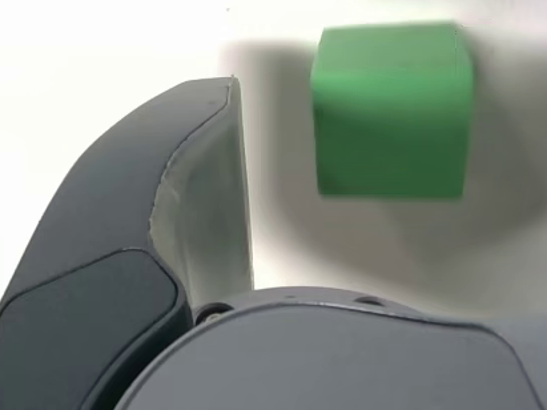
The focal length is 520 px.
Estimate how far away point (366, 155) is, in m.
0.14
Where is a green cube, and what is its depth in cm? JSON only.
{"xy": [393, 89], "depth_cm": 13.1}
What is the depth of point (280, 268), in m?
0.22
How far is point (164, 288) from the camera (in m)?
0.07
